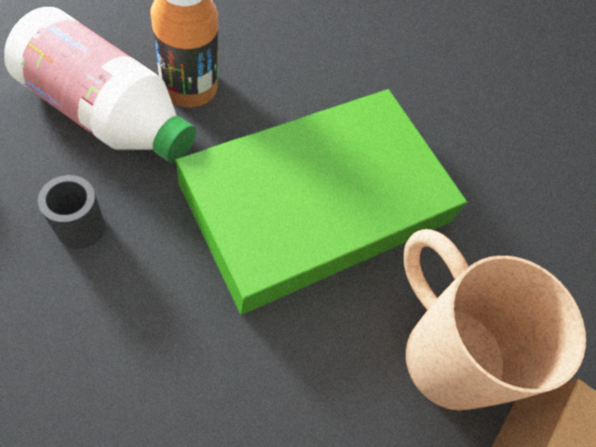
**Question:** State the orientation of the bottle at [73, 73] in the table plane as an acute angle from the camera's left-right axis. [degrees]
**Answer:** About 35°

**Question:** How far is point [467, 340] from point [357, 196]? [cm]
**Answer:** About 12.1 centimeters

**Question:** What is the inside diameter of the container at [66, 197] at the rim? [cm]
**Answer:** About 2.4 centimeters

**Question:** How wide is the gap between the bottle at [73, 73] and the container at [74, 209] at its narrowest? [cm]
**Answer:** About 3.8 centimeters

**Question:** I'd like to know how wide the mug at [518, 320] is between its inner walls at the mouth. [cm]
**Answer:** About 7.0 centimeters

